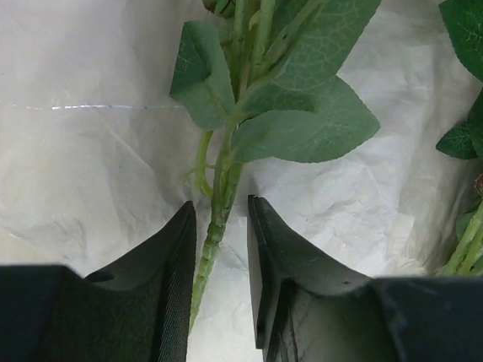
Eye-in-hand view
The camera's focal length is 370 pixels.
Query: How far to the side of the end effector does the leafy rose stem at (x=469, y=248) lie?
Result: From here, 104 mm to the right.
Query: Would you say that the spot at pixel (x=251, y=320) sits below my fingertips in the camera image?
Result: Yes.
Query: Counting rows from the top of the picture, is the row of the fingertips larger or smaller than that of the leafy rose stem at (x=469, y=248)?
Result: The row number is smaller for the fingertips.
